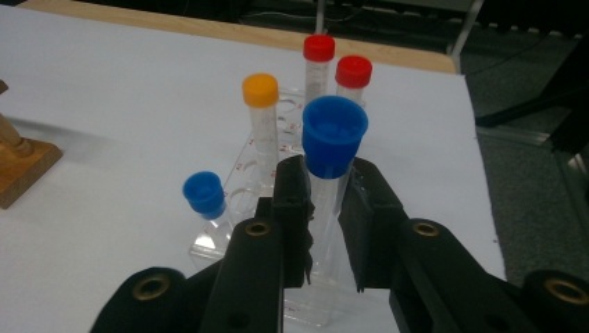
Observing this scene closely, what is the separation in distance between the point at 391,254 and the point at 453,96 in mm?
359

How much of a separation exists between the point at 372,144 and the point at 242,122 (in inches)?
5.62

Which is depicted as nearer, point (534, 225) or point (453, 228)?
point (453, 228)

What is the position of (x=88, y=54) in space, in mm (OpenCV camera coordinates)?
(-291, -158, 424)

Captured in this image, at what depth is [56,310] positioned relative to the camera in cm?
20.3

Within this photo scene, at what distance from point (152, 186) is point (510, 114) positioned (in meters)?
1.370

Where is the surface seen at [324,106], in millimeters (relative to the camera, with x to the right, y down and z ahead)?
(7, -15, 74)

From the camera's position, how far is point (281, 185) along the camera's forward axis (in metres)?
0.084

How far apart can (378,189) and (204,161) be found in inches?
9.41

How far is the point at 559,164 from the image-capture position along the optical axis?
1.146 metres

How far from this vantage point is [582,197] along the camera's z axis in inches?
40.46

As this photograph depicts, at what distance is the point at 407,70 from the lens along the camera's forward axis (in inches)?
16.19

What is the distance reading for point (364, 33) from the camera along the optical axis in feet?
5.852

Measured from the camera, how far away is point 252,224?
0.240ft

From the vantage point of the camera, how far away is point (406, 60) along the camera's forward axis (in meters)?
0.463

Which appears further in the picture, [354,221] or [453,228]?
[453,228]

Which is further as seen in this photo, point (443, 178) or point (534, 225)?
point (534, 225)
